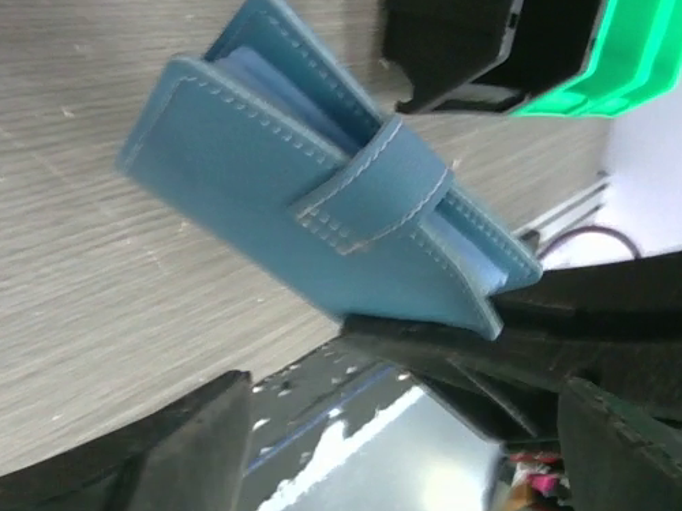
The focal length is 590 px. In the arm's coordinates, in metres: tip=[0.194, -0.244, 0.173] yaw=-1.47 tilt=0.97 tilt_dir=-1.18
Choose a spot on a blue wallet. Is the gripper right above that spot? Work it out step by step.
Blue wallet: pixel (265, 147)
Going straight down, the gripper lands at: (70, 212)
Error right in the picture ≈ -0.001 m
Error up in the picture ≈ 0.052 m
Picture right, in the arm's axes = (cos(yaw), sin(yaw)) = (cos(-1.47), sin(-1.47)) = (0.101, -0.995)
Picture up, in the arm's axes = (-sin(yaw), cos(yaw)) = (0.995, 0.101)
Move = error right × picture right + error up × picture up = -0.001 × (0.101, -0.995) + 0.052 × (0.995, 0.101) = (0.052, 0.006) m
Target = tip + move = (0.194, -0.244) + (0.052, 0.006) = (0.246, -0.238) m
Length of the move = √(0.052² + 0.006²) = 0.052 m
Lined up (within 0.02 m)? 0.052 ≥ 0.02, so no
